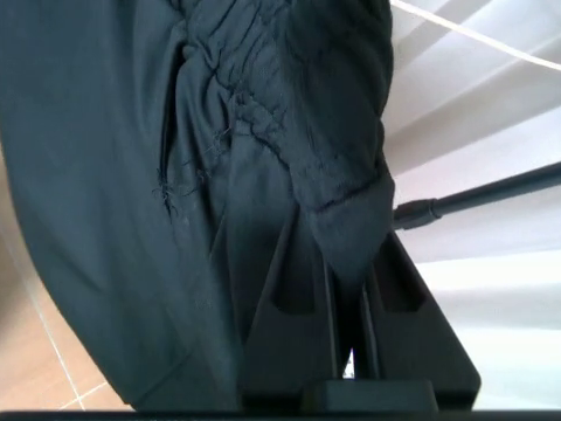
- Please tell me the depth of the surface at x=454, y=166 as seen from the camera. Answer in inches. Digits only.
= 33.1
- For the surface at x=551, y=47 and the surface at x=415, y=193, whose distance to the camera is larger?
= surface at x=415, y=193
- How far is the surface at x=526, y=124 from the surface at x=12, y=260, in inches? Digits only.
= 46.0
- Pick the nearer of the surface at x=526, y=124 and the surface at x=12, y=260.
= surface at x=526, y=124
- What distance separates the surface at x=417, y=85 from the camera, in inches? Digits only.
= 33.2
